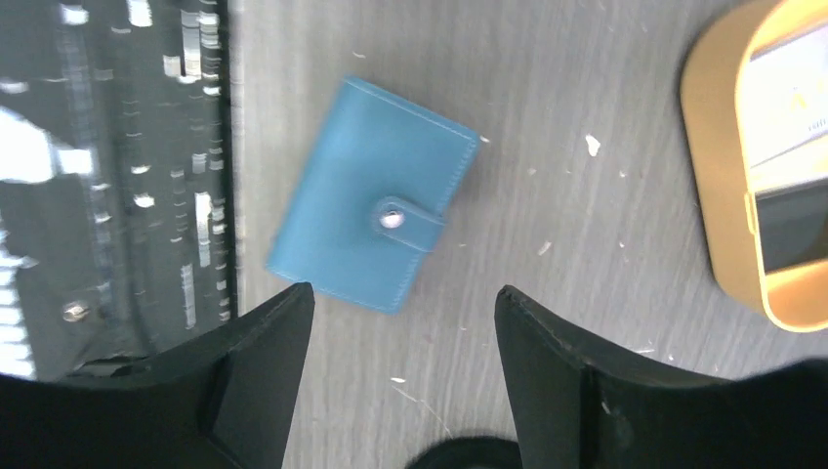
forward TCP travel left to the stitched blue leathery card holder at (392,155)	7.6 centimeters
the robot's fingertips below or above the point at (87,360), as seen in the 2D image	above
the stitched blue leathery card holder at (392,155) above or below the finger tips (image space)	above
